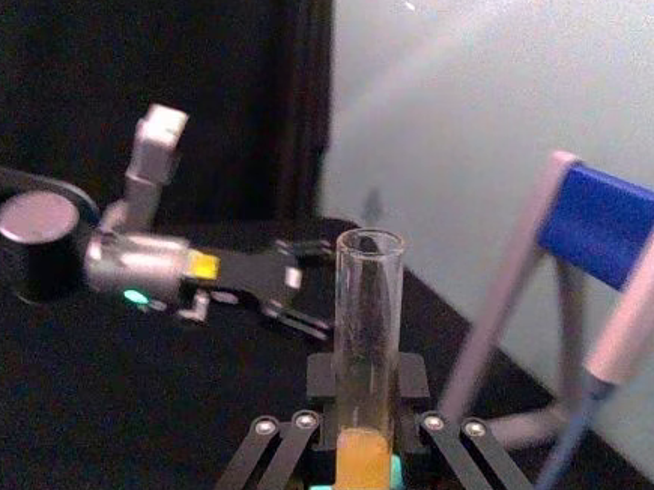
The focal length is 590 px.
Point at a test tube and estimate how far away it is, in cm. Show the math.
Pixel: (369, 272)
Edge pixels: (334, 358), (395, 361)
Span in pixels = √((395 − 334)² + (361 − 358)²) = 61 px
Physical span ≈ 1.5 cm
Distance from the camera = focal length × physical span / span in pixels = 590 × 1.5 / 61 = 14.5 cm
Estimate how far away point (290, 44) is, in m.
1.08
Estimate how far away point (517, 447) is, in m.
0.53
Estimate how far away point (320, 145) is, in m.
1.14
